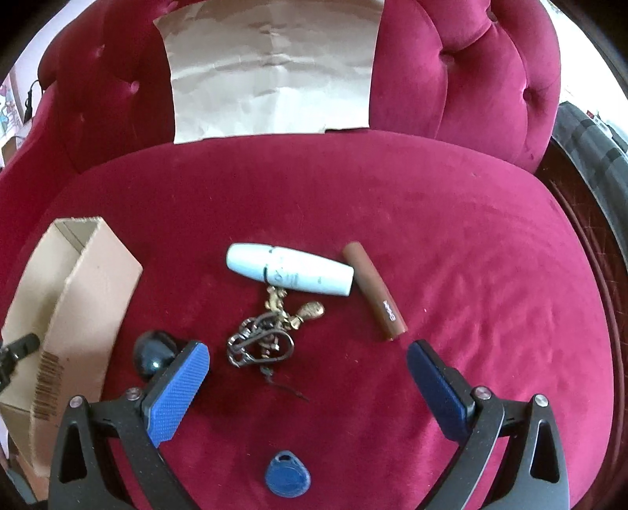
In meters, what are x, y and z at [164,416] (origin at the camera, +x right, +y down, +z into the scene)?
(-0.051, 0.051, 0.062)

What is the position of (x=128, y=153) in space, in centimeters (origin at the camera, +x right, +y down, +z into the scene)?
(-37.2, -24.3, 34.8)

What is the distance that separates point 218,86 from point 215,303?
1.063ft

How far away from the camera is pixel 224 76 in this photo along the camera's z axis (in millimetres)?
252

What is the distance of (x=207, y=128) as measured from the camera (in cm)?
30.4

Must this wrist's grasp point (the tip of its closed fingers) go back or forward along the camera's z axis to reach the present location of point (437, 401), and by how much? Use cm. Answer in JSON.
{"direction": "back", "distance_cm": 5.6}

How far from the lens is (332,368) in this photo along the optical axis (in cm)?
14.6

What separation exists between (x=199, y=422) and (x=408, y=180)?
289 millimetres

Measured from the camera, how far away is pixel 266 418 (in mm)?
130

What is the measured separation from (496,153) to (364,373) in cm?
43.6

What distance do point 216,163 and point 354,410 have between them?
29.6cm

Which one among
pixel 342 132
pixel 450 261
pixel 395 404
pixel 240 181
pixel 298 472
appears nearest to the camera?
pixel 298 472

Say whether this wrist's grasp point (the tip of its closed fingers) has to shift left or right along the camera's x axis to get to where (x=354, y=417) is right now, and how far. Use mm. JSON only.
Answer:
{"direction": "right", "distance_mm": 27}

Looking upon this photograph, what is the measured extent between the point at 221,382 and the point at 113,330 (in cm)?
10.5

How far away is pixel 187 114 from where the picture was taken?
29.0 centimetres

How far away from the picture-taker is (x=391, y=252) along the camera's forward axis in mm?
187

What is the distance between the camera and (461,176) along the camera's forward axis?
24.2 cm

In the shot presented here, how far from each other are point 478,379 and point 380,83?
0.372 metres

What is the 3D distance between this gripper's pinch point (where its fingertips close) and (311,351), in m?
0.028

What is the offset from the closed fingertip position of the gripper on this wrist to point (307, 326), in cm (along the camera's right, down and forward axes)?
(-0.3, 0.0, 3.1)

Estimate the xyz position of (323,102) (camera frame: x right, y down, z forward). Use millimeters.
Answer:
(19, -242, 283)

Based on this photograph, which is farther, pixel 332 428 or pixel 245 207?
pixel 245 207

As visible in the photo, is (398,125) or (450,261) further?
(398,125)

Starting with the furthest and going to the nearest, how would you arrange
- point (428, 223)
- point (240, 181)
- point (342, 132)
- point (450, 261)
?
point (342, 132) > point (240, 181) > point (428, 223) > point (450, 261)

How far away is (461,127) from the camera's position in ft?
0.933

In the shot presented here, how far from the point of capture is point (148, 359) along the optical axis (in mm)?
112

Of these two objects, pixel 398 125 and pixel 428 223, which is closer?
pixel 428 223
